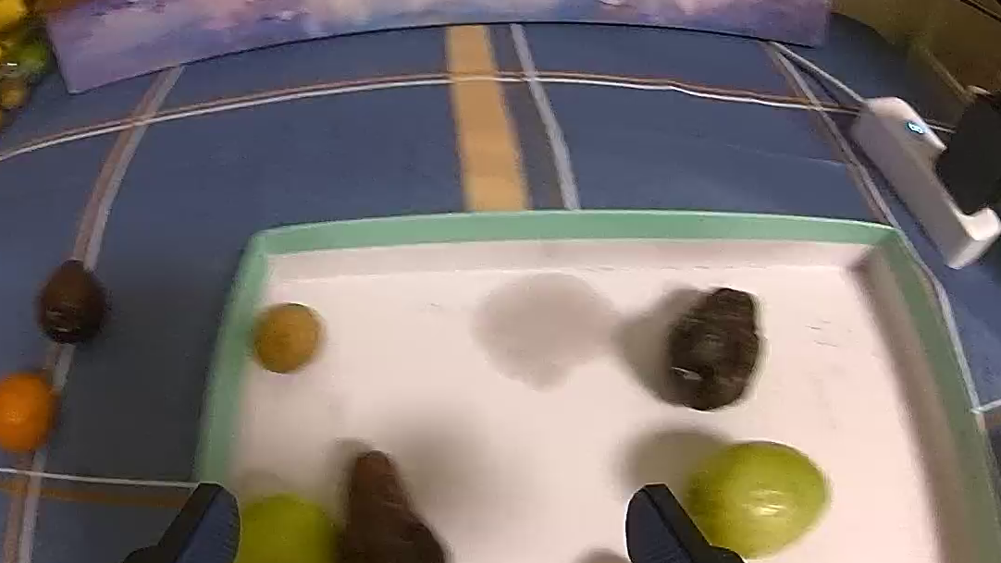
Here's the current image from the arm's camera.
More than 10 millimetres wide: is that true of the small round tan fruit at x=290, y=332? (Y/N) Y
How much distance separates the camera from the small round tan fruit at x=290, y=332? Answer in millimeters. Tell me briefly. About 200 millimetres.
